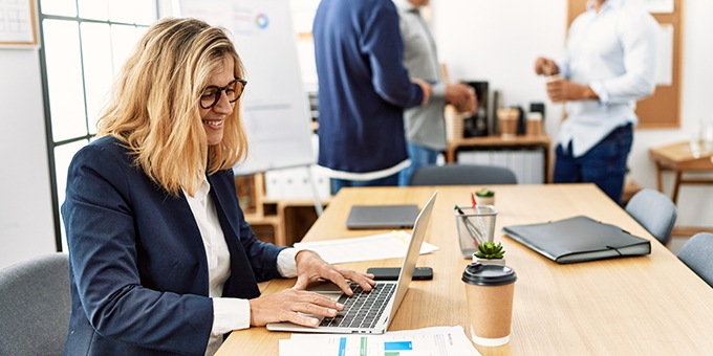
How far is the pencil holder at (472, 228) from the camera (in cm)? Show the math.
Edges: (470, 207), (470, 258)
Actual size across the line of sight ≈ 12.8 cm
Size in the image = 258 − 207 = 51 px
Focal length ≈ 670 px
Depth = focal length × actual size ÷ size in the image = 670 × 12.8 ÷ 51 = 168.2 cm
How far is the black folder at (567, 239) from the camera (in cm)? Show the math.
Edges: (502, 228), (650, 252)
Actual size across the line of sight ≈ 38.6 cm
Size in the image = √((650 − 502)² + (252 − 228)²) = 150 px
Depth = focal length × actual size ÷ size in the image = 670 × 38.6 ÷ 150 = 172.4 cm
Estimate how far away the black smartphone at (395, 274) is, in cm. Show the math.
Edges: (367, 273), (433, 272)
Actual size across the line of sight ≈ 15.3 cm
Size in the image = √((433 − 367)² + (273 − 272)²) = 66 px
Depth = focal length × actual size ÷ size in the image = 670 × 15.3 ÷ 66 = 155.3 cm
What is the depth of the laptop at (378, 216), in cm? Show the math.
Edges: (347, 217), (417, 216)
Actual size across the line of sight ≈ 22.5 cm
Size in the image = √((417 − 347)² + (217 − 216)²) = 70 px
Depth = focal length × actual size ÷ size in the image = 670 × 22.5 ÷ 70 = 215.4 cm
